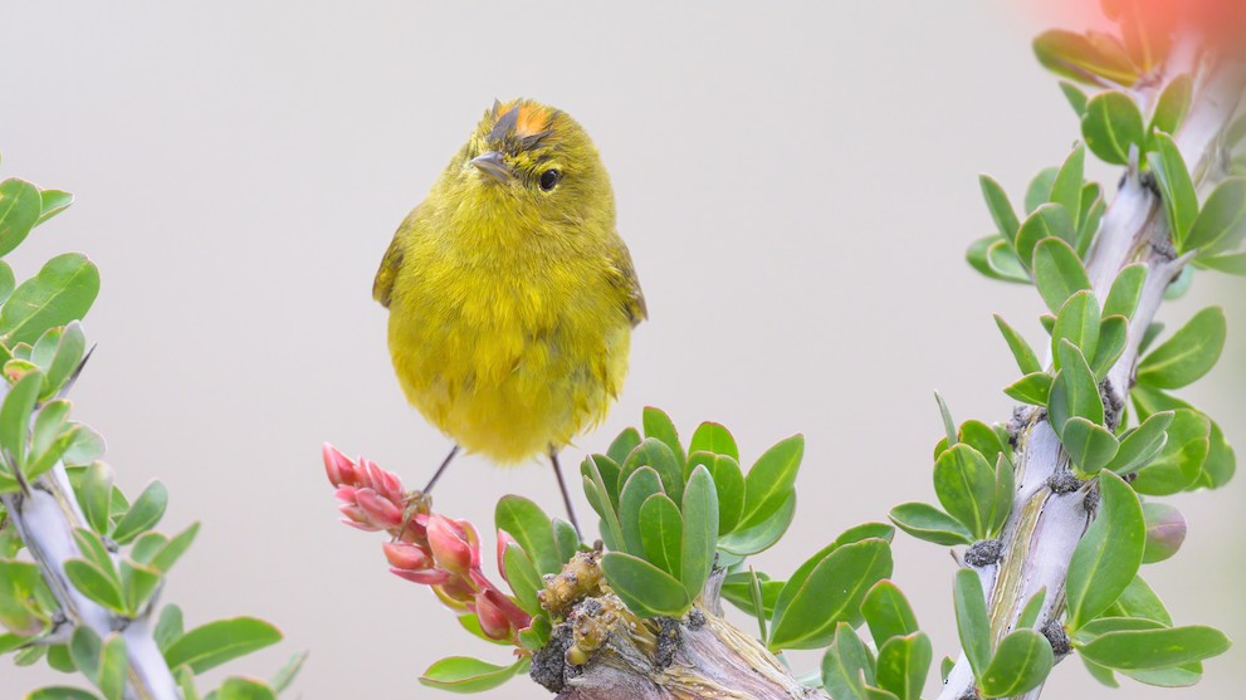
What's your best estimate of how long the green leaf at column 1105, row 552 is?
Answer:
2.5 cm.
Does the red flower cluster at column 425, row 544 fit in 3 cm of space side to side? Answer yes or no.
Answer:
Yes.
Estimate how far the green leaf at column 1105, row 552 lies from the red flower cluster at column 425, row 544 in the physical scene.
Answer:
12.2 cm.
